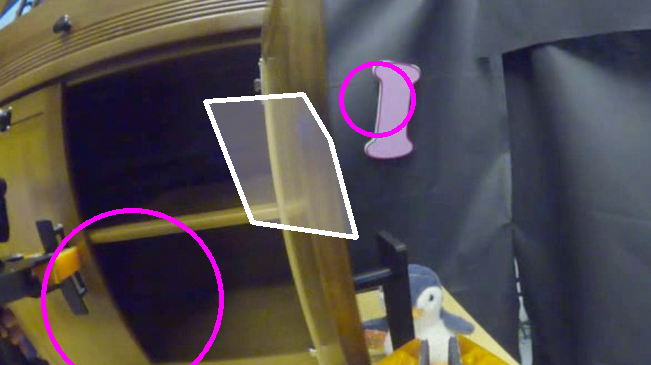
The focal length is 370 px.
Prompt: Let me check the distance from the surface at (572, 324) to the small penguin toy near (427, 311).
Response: About 430 millimeters.

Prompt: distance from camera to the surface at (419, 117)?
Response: About 1007 millimeters.

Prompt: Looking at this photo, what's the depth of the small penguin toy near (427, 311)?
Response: About 487 millimeters.

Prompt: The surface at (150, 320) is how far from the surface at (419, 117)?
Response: About 930 millimeters.

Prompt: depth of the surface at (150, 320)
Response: About 658 millimeters.

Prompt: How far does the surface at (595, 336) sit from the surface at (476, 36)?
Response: About 979 millimeters.

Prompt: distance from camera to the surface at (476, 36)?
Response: About 921 millimeters.

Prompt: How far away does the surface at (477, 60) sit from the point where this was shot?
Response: About 963 millimeters.

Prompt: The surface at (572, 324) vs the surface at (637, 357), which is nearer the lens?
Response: The surface at (637, 357).

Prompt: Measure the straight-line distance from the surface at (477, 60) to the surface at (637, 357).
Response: About 1004 millimeters.

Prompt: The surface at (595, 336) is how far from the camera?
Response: About 499 millimeters.

